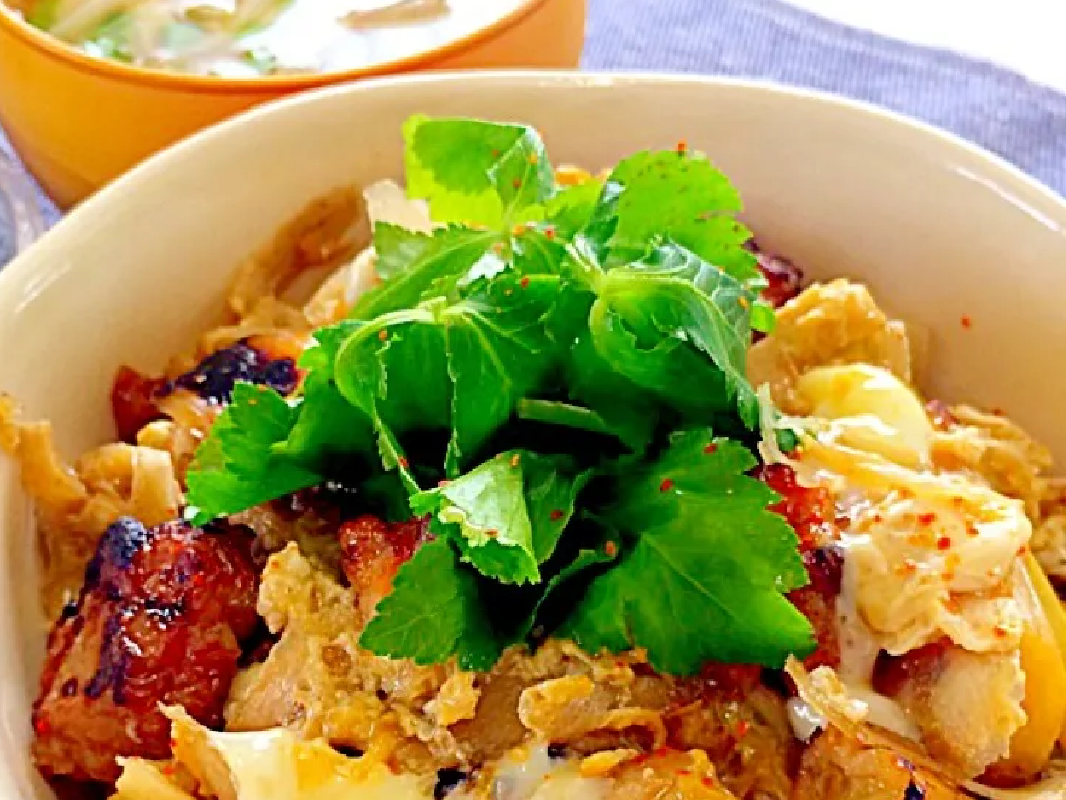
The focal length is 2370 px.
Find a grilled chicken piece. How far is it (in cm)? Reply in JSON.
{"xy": [141, 644], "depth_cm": 31.7}
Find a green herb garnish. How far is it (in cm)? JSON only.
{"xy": [546, 413], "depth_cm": 30.6}
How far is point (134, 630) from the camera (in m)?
0.32
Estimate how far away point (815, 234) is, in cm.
38.5
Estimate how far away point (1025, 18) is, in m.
0.56
